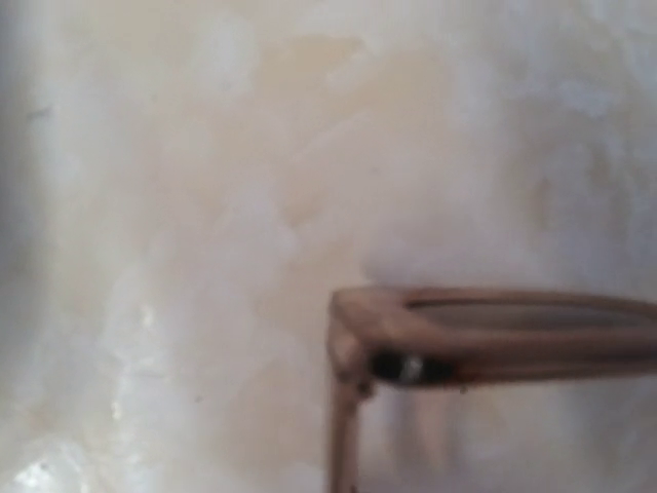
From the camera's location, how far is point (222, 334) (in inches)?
3.95

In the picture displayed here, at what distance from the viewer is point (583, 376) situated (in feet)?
0.38

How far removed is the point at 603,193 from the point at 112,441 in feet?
0.39

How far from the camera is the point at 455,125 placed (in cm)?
10.5

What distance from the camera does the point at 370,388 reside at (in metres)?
0.11

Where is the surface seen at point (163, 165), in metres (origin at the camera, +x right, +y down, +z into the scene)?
(-0.030, -0.015, 0.096)

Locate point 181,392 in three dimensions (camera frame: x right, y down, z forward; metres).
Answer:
(-0.028, 0.029, 0.100)

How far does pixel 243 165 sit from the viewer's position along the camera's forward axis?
0.323 ft

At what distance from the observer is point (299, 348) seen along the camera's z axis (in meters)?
0.10

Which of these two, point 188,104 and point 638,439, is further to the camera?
point 638,439

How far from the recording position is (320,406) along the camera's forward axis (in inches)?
4.12

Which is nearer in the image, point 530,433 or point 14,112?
point 14,112

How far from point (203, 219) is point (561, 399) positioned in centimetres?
9.0

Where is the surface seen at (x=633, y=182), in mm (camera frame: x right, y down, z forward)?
(74, -15, 113)

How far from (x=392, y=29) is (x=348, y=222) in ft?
0.13

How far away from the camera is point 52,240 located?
0.09 m

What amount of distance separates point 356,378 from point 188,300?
0.04 m

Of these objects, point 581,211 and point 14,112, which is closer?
point 14,112

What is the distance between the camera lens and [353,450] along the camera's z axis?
4.20 inches

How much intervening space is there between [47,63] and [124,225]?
0.116 feet

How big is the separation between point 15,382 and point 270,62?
0.266 ft
